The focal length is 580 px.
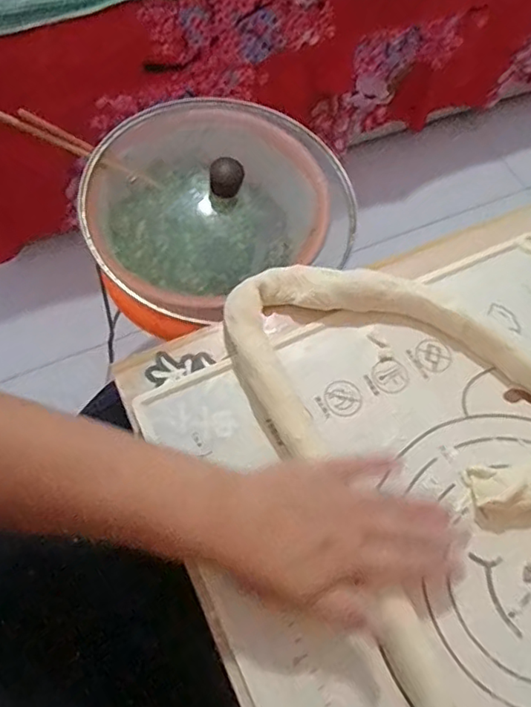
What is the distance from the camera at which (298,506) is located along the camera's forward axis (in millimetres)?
359

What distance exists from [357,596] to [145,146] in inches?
23.44

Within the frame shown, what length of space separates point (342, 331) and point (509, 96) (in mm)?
1159

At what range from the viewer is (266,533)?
0.349 m

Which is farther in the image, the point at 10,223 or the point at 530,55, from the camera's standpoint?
the point at 530,55

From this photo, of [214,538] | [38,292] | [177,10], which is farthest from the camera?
[38,292]

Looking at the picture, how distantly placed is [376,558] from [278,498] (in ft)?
0.247

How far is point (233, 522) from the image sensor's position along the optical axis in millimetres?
345

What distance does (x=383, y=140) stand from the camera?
1276 millimetres

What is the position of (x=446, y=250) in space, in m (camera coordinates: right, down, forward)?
(0.168, -0.096, 0.531)

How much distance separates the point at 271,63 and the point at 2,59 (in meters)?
0.424

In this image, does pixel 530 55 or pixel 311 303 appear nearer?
pixel 311 303

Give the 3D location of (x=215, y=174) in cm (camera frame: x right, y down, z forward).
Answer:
(-5.6, -20.1, 63.5)

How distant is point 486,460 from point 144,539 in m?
0.260

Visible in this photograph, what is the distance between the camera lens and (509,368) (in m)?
0.473

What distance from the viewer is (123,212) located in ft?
2.373

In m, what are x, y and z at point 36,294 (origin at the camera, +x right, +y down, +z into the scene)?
(-0.481, -0.124, 1.205)

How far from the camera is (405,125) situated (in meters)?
1.268

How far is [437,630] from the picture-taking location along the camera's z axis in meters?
0.389

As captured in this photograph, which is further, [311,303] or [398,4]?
[398,4]

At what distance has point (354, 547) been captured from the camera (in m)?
0.367

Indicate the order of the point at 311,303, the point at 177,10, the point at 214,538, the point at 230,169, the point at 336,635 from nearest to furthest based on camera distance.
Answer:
1. the point at 214,538
2. the point at 336,635
3. the point at 311,303
4. the point at 230,169
5. the point at 177,10

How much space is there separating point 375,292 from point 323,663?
0.270 metres
